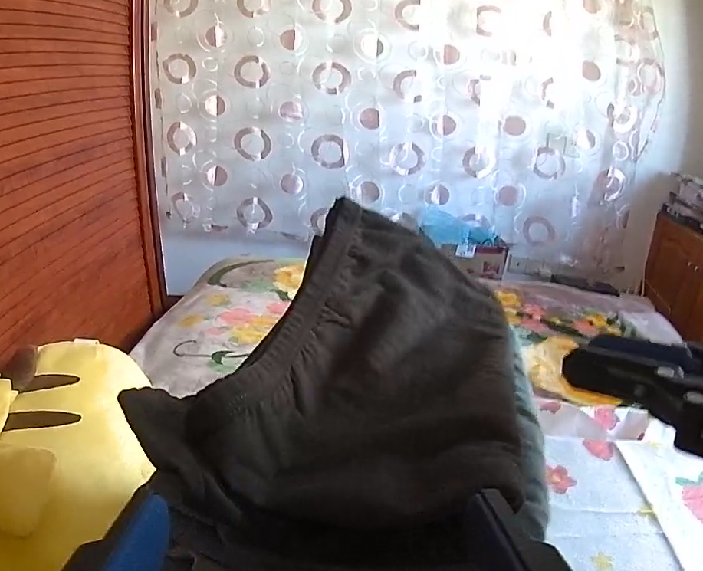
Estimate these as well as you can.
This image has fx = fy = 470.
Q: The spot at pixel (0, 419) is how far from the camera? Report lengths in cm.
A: 38
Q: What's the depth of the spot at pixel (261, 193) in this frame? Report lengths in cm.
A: 197
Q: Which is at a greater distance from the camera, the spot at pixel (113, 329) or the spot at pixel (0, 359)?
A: spot at pixel (113, 329)
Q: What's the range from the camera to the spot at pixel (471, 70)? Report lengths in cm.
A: 174
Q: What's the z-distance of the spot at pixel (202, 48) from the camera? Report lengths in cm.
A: 174
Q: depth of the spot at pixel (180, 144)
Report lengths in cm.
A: 190
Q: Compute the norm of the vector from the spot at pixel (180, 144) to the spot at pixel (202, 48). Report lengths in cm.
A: 43
